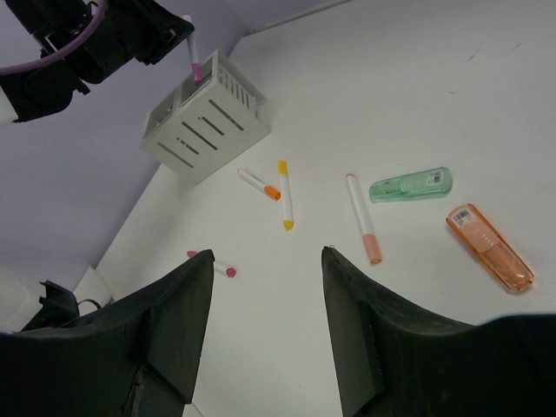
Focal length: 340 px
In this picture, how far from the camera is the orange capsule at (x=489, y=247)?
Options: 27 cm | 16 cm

27 cm

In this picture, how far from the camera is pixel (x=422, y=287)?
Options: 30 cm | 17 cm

30 cm

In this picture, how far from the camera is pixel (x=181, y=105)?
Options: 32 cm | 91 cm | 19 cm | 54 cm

54 cm

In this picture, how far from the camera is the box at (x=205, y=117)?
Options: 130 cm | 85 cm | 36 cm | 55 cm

55 cm

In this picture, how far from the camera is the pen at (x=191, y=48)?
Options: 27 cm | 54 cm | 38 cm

54 cm

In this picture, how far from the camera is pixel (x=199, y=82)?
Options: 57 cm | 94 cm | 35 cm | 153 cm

57 cm

